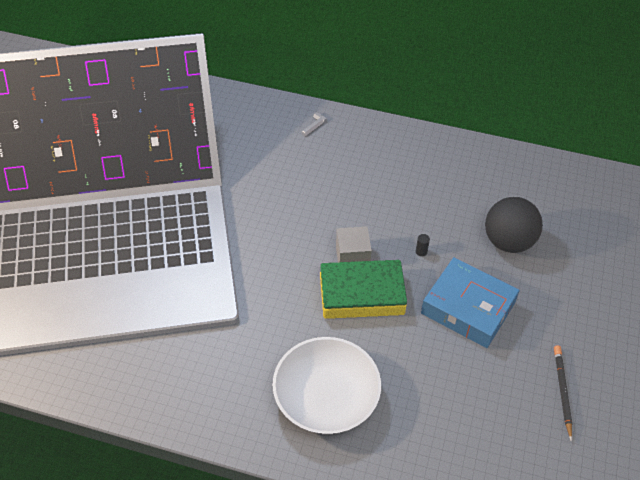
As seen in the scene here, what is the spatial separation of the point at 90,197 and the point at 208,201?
0.145 metres

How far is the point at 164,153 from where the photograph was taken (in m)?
1.053

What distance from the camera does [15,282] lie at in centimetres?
98.2

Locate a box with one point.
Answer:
(470, 302)

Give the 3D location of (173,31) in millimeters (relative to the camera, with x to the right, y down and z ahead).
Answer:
(-399, -568, 2335)

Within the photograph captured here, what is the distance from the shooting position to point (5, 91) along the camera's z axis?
3.287ft

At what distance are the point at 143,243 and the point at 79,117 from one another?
169 mm

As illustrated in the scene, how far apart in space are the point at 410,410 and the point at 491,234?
23.7cm

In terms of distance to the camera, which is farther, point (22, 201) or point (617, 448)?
point (22, 201)

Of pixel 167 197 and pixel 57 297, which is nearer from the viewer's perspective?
pixel 57 297

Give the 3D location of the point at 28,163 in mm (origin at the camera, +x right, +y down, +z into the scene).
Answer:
(-351, -92, 1033)

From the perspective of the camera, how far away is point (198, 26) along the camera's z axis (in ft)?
7.708

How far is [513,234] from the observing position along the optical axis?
0.986 metres

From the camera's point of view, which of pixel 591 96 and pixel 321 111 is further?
pixel 591 96

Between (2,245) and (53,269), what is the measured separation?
0.244ft

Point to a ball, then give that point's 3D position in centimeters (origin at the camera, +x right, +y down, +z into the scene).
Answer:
(513,224), at (22.2, -1.8, 98.4)

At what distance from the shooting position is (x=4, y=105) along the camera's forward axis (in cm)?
100.7

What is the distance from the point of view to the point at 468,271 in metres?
0.980

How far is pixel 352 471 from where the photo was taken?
2.820ft
